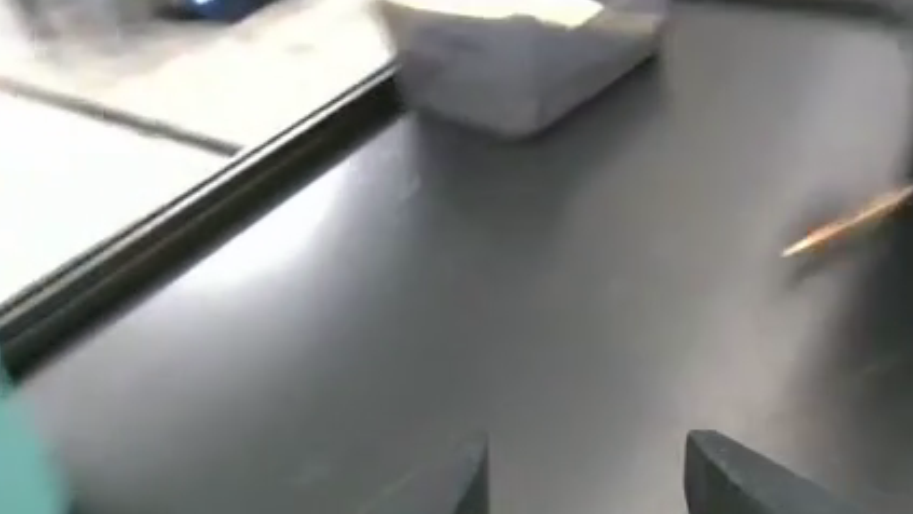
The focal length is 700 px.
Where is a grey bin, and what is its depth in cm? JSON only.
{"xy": [501, 74], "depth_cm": 42.8}
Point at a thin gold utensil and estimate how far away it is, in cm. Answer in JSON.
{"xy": [879, 206], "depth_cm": 37.0}
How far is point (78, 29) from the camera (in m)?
3.166
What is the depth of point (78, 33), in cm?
315.2
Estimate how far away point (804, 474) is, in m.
0.261
